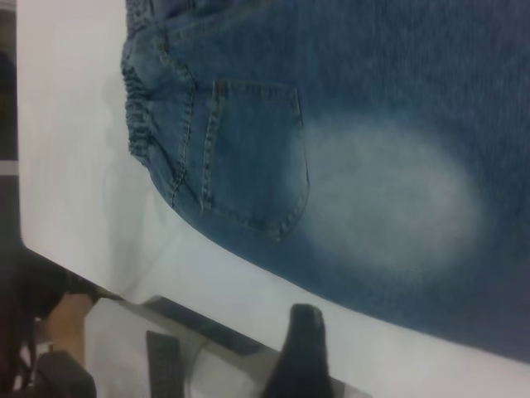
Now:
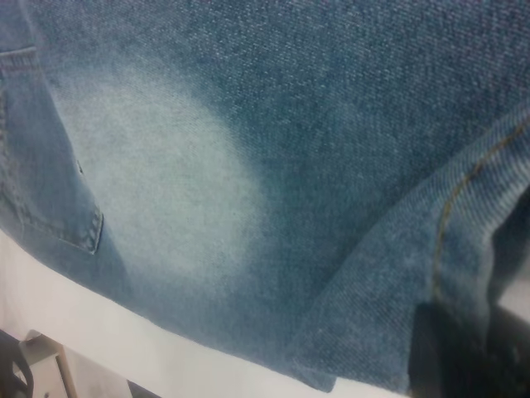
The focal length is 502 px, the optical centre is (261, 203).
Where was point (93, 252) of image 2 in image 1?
[278, 239]
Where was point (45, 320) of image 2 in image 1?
[180, 289]
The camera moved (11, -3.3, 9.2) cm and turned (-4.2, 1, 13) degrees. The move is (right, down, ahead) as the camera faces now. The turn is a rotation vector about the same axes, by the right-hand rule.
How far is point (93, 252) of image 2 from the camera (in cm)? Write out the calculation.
Match in image 1: (278, 239)
Lens distortion: small
With the camera's turn undone = (278, 239) rotated by (4.2, -1, -13) degrees = (273, 199)
Shift in x = 273 − 93 = 180 px
Pixels from centre = 273 − 261 = 12 px
Depth = (focal length × move right − pixels from centre × move ahead) / shift = (502 × 11 − 12 × 9.2) / 180 = (5522 − 110.4) / 180 = 5411.6 / 180 = 30.1 cm
